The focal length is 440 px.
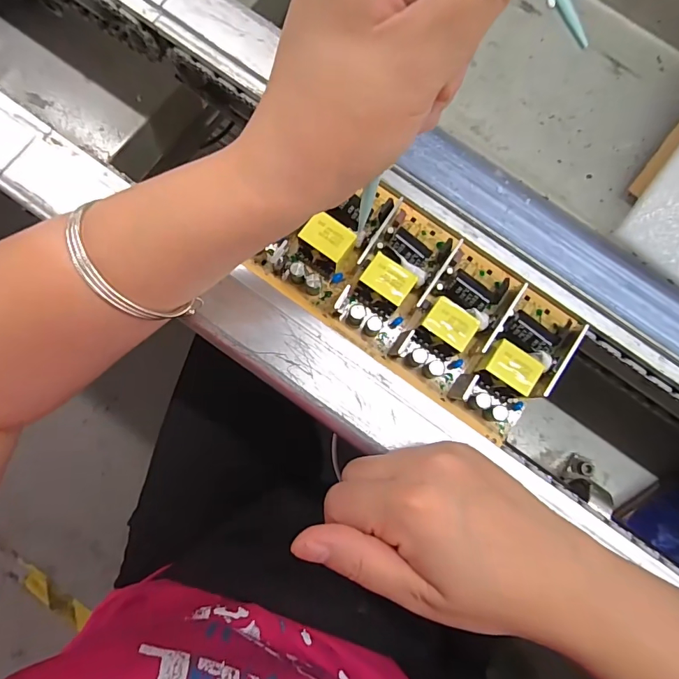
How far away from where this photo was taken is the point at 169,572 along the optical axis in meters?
0.432

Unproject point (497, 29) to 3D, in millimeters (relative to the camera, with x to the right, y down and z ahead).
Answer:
(106, -209, 298)

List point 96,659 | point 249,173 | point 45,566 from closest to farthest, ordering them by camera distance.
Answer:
point 249,173
point 96,659
point 45,566

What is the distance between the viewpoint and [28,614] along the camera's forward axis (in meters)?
0.917

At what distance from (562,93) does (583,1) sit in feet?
0.232

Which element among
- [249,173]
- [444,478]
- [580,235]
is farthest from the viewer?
[580,235]

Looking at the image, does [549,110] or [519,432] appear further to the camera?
[519,432]

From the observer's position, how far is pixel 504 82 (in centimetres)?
29.4

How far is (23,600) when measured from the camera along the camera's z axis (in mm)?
921

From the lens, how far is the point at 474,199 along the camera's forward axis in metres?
0.277

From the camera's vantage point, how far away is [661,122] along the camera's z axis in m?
0.294

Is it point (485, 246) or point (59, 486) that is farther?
point (59, 486)

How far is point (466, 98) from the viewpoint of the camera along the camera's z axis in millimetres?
288

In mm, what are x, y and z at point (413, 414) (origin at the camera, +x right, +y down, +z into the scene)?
(43, 43, 254)

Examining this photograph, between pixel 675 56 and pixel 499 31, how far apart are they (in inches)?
4.88

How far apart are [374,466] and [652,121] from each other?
296 millimetres

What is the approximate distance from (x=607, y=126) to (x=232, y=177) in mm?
263

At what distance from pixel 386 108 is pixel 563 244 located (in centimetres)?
18.2

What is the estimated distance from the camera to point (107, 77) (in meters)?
0.403

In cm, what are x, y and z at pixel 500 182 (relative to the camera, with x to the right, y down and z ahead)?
(10.2, -10.0, 28.0)

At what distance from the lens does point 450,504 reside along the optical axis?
7.29 inches

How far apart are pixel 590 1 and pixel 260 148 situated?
0.977ft

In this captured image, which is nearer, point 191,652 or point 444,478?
point 444,478
